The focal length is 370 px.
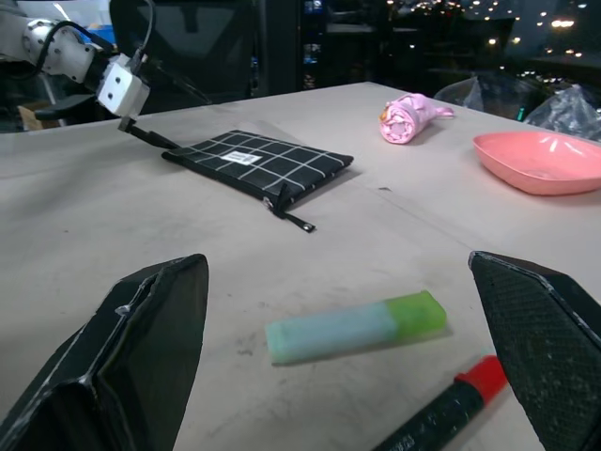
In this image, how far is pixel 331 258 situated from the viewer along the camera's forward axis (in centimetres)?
29.7

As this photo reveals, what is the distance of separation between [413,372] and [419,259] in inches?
4.31

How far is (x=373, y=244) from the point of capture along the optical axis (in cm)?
31.3

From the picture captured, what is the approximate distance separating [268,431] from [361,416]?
4.7 cm

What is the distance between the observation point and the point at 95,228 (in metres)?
0.34

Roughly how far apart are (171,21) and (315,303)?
92.3 centimetres

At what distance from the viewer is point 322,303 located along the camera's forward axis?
0.828 ft

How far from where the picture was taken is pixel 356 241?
1.043 feet

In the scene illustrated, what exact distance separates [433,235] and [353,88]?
61.2 cm

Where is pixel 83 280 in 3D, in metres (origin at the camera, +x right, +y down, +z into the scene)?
(-0.162, 0.042, 0.281)

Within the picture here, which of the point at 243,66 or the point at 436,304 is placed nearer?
the point at 436,304

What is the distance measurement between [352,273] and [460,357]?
95 mm

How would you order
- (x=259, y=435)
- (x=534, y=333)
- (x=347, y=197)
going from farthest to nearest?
(x=347, y=197), (x=259, y=435), (x=534, y=333)

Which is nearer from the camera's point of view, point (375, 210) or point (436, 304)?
point (436, 304)

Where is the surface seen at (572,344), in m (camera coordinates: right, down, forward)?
(0.048, 0.020, 0.063)

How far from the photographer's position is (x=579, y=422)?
0.06 metres

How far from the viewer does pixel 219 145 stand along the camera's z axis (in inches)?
19.40

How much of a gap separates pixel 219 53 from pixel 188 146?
1.931 ft

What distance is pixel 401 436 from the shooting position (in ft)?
0.54

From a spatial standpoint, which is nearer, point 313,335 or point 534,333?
point 534,333

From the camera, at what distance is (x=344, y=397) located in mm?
193

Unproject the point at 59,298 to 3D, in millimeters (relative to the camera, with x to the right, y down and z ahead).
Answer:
(-170, 53, 265)

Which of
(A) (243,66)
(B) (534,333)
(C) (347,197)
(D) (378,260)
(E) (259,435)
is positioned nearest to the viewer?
(B) (534,333)
